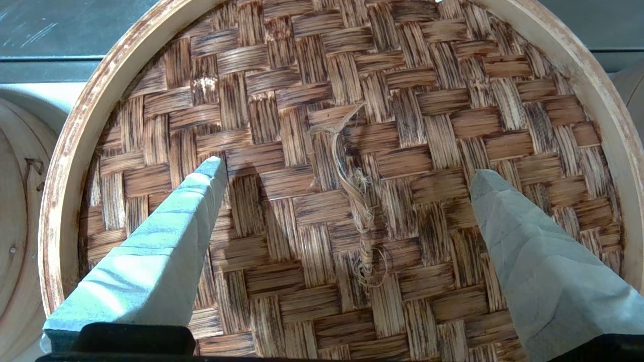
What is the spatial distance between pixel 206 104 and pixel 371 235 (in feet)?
0.31

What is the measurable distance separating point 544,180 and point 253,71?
139mm

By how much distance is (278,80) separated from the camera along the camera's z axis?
14.7 centimetres

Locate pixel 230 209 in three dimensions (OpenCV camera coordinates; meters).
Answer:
(-0.040, 0.010, 0.143)

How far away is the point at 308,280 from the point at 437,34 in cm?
12.4

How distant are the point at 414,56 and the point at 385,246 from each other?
0.09m

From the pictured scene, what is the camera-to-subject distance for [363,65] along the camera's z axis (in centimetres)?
14.7

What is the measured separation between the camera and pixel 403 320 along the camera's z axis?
139mm

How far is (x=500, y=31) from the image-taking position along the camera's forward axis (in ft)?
0.48

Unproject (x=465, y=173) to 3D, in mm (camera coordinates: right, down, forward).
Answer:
(63, -6, 143)

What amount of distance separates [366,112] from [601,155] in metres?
0.11

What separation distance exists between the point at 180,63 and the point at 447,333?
0.550 ft

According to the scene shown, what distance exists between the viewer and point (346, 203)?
14.2 cm

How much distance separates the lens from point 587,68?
5.56 inches

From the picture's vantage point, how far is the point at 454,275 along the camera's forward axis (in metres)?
0.14

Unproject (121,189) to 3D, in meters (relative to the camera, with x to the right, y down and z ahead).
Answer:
(-0.090, 0.001, 0.145)

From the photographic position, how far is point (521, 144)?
0.14m

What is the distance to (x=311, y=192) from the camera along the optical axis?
143 mm
